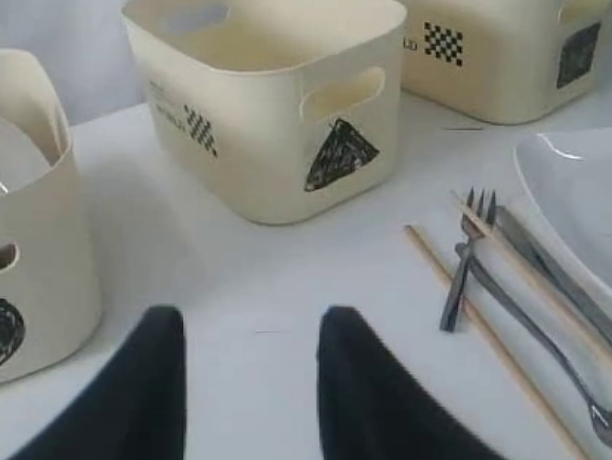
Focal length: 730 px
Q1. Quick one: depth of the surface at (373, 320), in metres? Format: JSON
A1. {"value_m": 0.499}

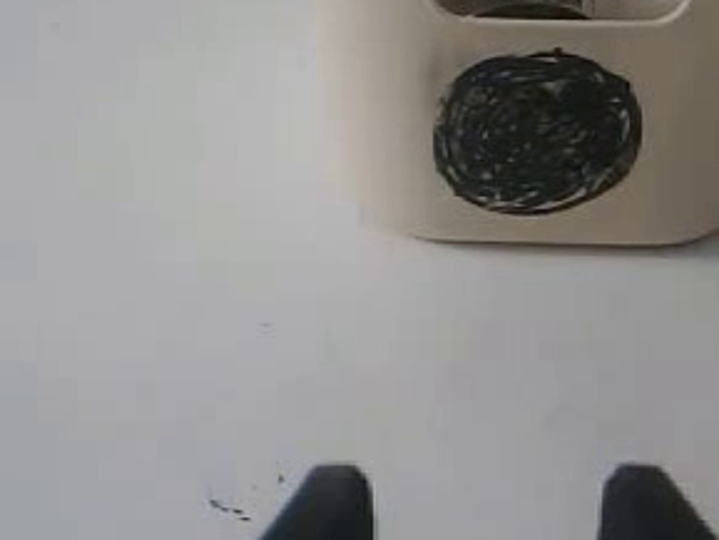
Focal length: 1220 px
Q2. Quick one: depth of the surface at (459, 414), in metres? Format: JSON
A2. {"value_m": 0.364}

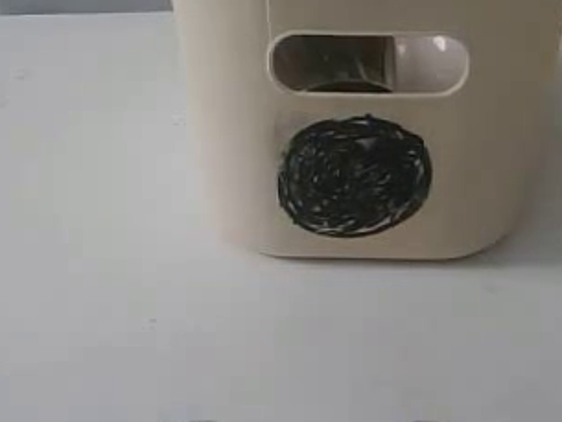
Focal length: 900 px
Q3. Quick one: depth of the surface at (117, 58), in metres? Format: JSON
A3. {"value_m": 0.640}

